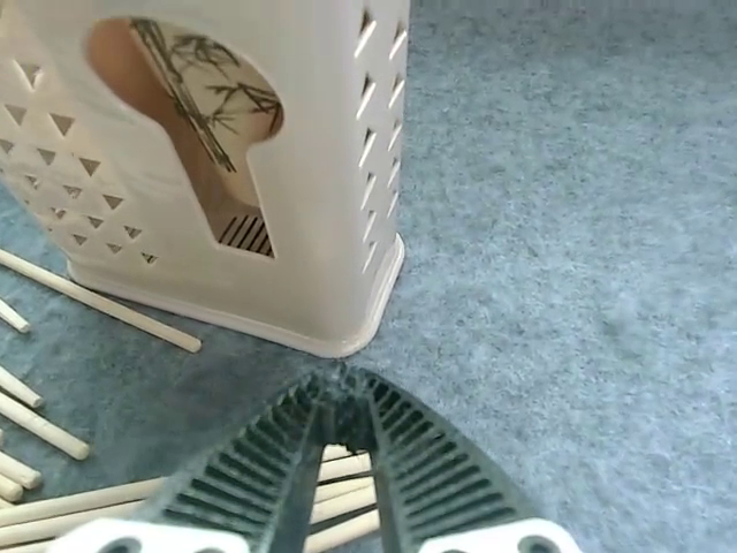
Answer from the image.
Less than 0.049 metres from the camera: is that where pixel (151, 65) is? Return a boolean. false
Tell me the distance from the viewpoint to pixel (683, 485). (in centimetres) 17.6 centimetres
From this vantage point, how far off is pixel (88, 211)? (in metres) 0.178 metres
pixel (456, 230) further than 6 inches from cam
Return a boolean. true
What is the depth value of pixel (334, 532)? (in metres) 0.164 metres
